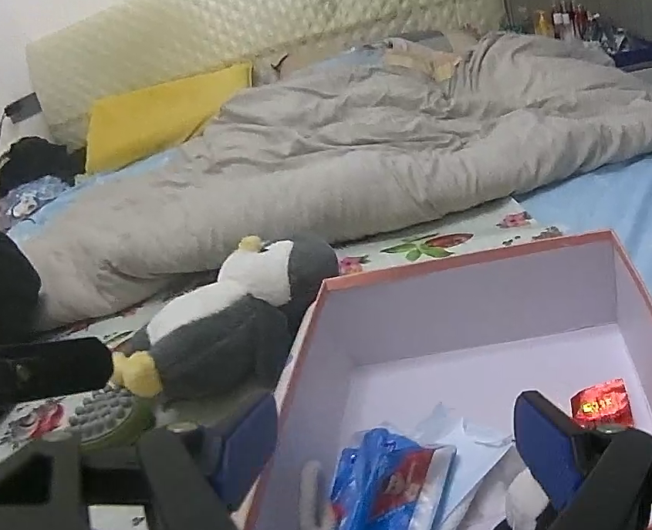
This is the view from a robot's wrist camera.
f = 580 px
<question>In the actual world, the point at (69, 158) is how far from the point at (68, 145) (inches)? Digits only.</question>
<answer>5.3</answer>
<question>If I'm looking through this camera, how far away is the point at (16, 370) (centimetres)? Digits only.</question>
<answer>16.1</answer>
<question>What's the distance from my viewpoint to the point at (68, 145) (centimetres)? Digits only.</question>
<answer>208.2</answer>
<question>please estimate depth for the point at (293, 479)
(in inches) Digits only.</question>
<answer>17.0</answer>
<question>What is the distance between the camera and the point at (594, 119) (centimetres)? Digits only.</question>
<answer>89.1</answer>
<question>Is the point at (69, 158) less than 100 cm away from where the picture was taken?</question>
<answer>No.</answer>
